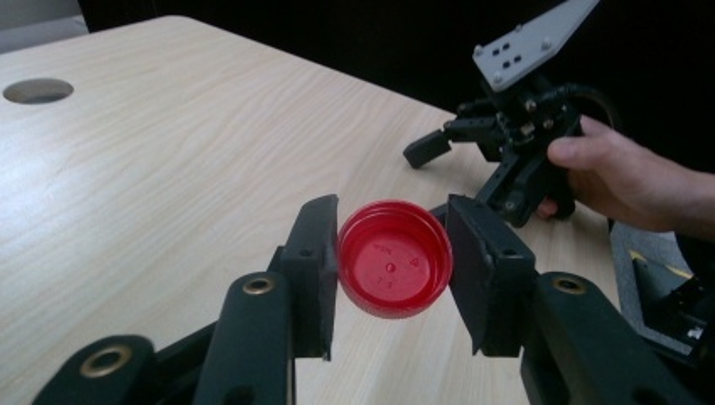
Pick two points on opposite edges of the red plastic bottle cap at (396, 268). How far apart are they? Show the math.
True size ≈ 3.0 cm
Opposite edges: (396, 199), (396, 318)
Size in the image = 318 - 199 = 119 px
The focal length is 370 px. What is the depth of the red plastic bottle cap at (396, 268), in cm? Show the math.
Distance = focal length · true size / size in the image = 370 · 3.0 / 119 = 9.3 cm
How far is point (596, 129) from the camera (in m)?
0.26
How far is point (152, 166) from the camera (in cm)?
28.3
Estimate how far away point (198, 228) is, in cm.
24.8
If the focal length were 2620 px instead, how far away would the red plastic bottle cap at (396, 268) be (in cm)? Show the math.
Distance = focal length · true size / size in the image = 2620 · 3.0 / 119 = 66.1 cm
